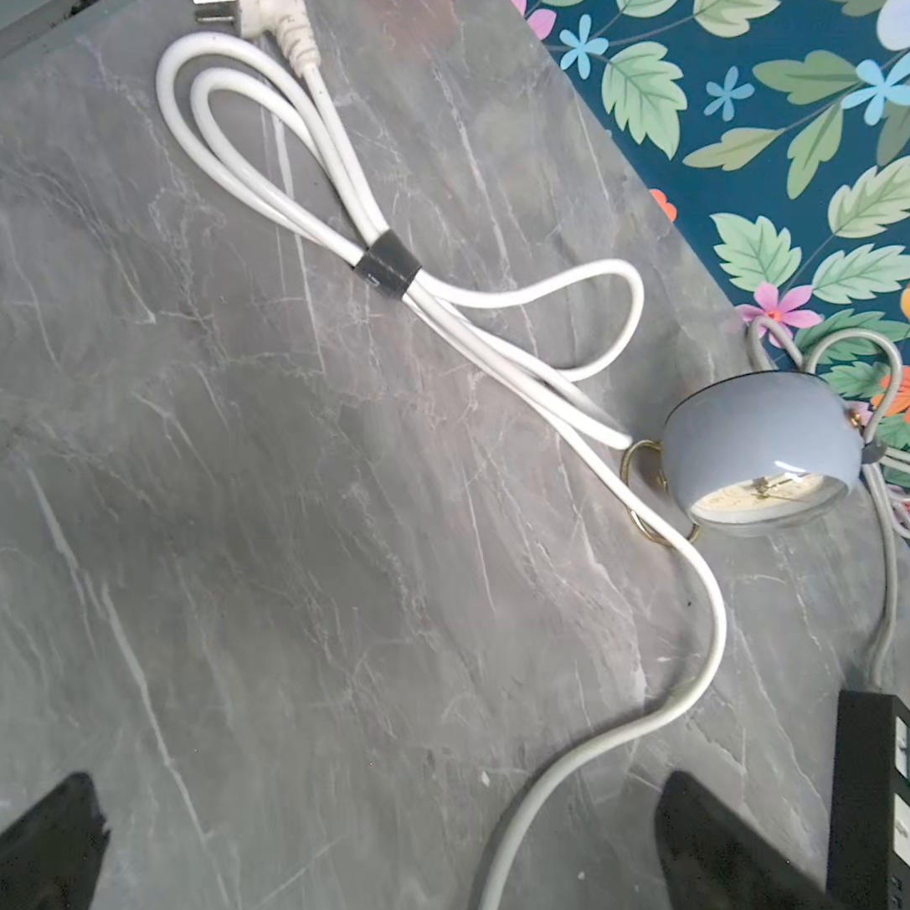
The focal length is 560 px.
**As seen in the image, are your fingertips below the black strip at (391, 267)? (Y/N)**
Y

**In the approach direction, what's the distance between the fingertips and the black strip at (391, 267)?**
20.2 cm

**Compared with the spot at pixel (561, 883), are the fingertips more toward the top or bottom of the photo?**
top

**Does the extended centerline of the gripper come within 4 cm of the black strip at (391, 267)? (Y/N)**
N

